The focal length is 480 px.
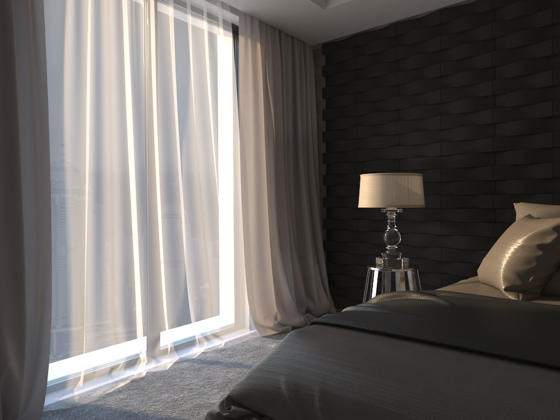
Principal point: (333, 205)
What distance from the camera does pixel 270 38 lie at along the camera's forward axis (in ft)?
12.9

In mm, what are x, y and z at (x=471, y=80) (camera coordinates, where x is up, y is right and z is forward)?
(900, 995, 3460)

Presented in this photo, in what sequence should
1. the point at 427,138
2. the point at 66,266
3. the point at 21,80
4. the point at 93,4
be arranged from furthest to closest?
the point at 427,138 → the point at 93,4 → the point at 66,266 → the point at 21,80

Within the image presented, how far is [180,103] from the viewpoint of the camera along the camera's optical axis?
3.23 m

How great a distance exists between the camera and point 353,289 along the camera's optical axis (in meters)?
4.19

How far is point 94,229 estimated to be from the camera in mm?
2710

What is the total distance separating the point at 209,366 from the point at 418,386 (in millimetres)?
2087

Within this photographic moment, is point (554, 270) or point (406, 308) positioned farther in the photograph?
point (554, 270)

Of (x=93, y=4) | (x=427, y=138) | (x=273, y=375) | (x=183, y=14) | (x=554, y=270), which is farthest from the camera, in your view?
(x=427, y=138)

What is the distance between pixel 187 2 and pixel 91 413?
2.54 meters

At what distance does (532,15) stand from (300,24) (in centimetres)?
177

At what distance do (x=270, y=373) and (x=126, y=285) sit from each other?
152cm

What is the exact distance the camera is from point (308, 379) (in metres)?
1.56

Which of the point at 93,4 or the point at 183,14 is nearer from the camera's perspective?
the point at 93,4

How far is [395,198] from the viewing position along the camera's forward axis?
313 centimetres

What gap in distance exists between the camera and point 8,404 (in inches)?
82.1

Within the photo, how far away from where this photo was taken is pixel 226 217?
3.59 m

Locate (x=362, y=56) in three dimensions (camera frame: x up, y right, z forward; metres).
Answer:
(1.27, 0.25, 4.10)

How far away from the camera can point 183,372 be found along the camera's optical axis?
2973mm

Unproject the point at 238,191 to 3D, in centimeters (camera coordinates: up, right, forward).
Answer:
(11, -72, 368)

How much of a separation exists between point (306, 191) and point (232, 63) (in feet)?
4.18

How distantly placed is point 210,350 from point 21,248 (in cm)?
157

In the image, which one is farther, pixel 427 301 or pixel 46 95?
pixel 46 95
